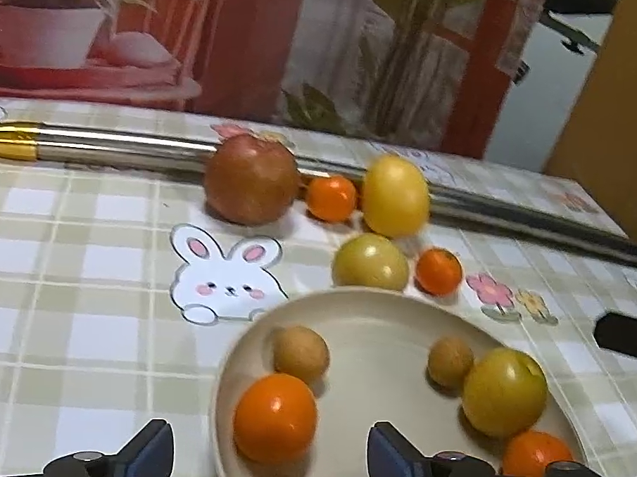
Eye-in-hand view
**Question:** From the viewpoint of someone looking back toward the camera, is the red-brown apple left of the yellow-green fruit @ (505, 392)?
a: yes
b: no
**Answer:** b

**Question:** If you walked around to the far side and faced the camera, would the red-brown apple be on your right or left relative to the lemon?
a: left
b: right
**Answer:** b

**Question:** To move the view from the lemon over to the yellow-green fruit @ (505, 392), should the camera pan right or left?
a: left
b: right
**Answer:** b

